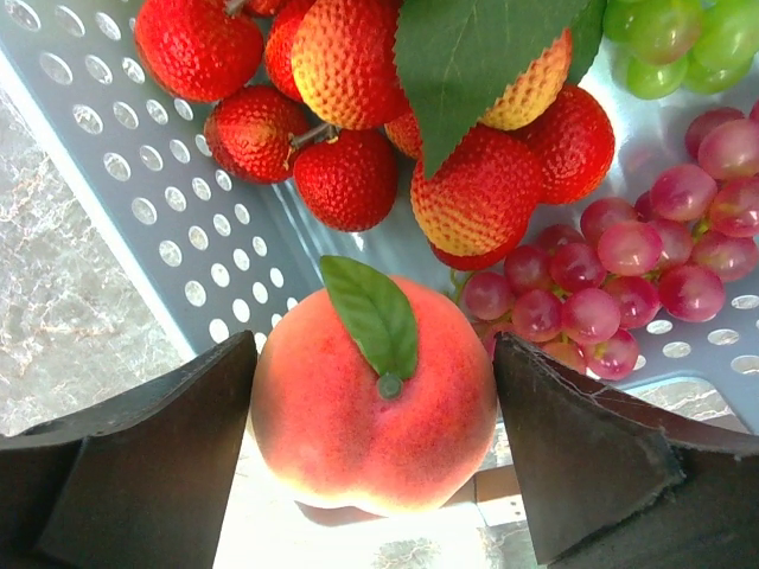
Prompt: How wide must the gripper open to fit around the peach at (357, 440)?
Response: about 6.7 cm

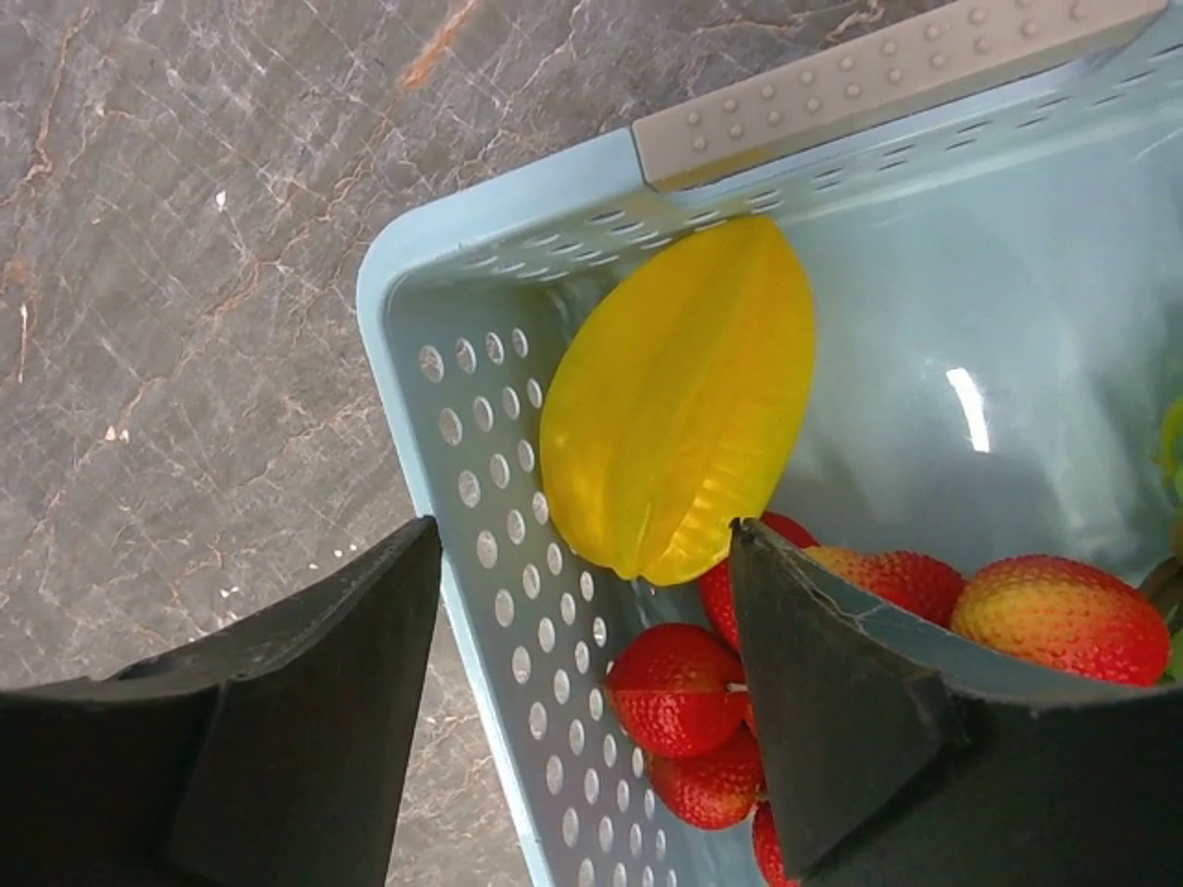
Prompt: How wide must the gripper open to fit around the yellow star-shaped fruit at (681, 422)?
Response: about 6.0 cm

